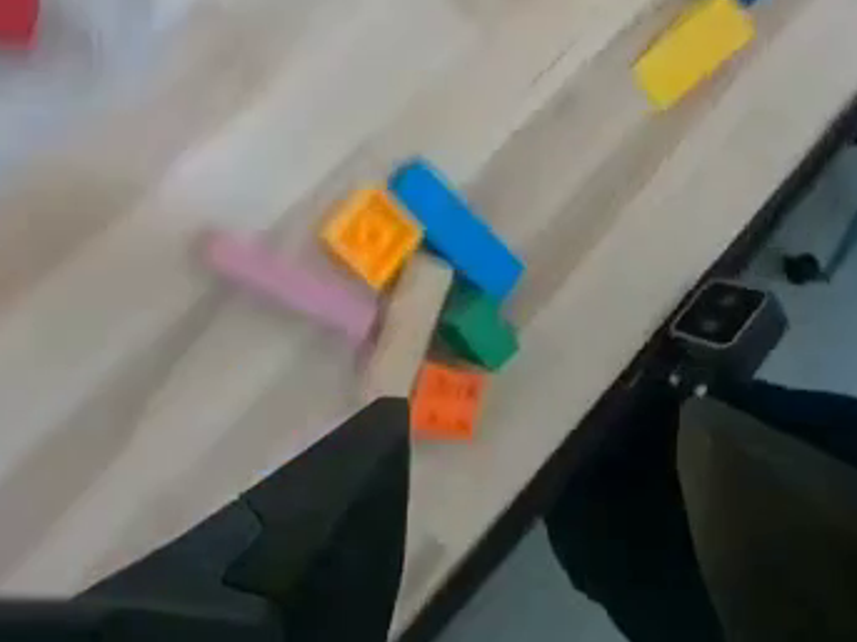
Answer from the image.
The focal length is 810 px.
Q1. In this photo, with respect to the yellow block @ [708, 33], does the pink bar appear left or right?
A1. left

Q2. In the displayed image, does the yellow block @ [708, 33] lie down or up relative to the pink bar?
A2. up

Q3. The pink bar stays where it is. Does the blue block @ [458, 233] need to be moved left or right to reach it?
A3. left

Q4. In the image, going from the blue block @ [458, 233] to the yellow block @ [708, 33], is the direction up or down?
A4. up

